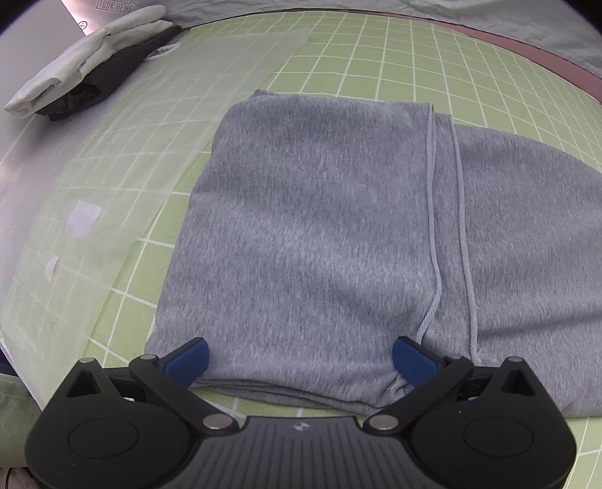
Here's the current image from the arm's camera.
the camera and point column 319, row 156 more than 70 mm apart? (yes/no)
yes
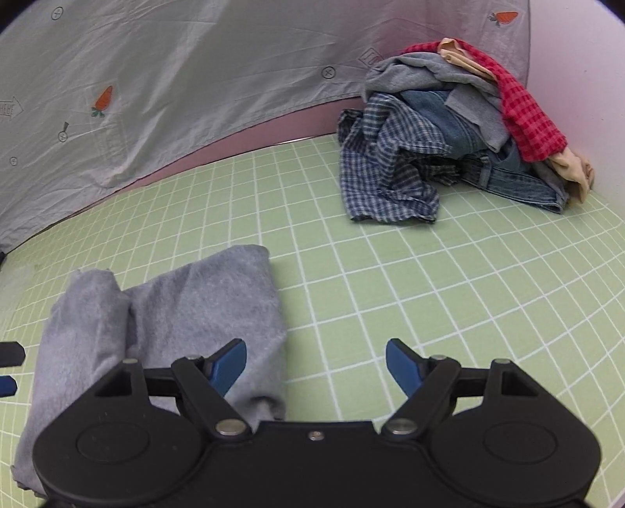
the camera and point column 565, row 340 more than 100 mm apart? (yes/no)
yes
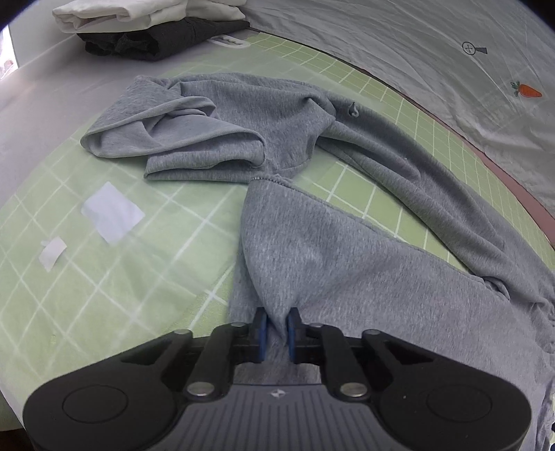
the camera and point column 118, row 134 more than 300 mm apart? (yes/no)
no
